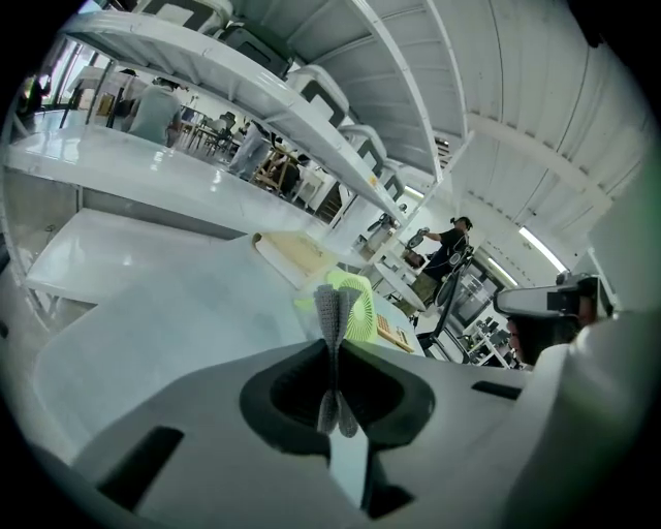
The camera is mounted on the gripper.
Tell me the distance from the viewpoint to pixel 427,181. (Unit: cm) 358.1
What's the range from the camera to pixel 274,327, in cm? 21.8
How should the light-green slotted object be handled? Grip it gently by its rim so the thin slotted part doesn't bend or crack.
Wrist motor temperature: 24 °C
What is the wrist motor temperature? The wrist motor temperature is 24 °C.
distance camera pixel 342,328
(Unit: cm) 9.6
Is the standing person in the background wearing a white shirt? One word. No
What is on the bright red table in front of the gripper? The table in front of the gripper is white, not red.
Need the farther of the spot @ 333,313 and the spot @ 358,311 from the camera. spot @ 358,311
